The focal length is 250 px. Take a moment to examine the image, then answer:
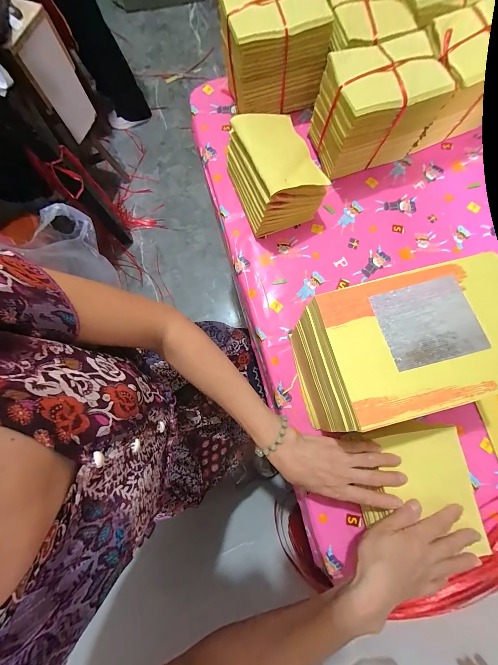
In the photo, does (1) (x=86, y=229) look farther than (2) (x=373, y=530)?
Yes

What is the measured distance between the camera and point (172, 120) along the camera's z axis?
1.414 metres

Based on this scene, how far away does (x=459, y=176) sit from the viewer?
49.8cm

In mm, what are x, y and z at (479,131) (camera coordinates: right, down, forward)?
(460, -400, 508)

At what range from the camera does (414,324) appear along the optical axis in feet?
0.965

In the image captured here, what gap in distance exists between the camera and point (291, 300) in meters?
0.460

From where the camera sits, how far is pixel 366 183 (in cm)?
49.7

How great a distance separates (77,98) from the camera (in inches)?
40.11

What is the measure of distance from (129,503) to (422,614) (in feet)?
1.405

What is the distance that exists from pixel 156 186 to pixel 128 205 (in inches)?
7.12

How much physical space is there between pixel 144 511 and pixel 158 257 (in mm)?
1246

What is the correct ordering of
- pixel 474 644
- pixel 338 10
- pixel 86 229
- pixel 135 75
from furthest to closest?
pixel 135 75 → pixel 86 229 → pixel 338 10 → pixel 474 644

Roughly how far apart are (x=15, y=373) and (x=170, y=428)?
20.2cm

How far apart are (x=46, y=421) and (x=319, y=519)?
398 mm

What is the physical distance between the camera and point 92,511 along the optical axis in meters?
0.202

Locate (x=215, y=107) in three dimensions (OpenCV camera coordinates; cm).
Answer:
(-7.1, -47.7, 54.1)

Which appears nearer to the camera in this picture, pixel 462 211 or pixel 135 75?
pixel 462 211

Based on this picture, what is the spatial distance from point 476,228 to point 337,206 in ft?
0.857

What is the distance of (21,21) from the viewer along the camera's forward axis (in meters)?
0.791

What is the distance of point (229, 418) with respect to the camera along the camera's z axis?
0.536m

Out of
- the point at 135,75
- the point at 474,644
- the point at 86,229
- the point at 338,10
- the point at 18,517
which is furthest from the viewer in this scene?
the point at 135,75

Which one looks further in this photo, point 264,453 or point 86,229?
point 86,229

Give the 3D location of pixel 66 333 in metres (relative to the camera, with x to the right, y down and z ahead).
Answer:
(-0.157, 0.001, 0.220)
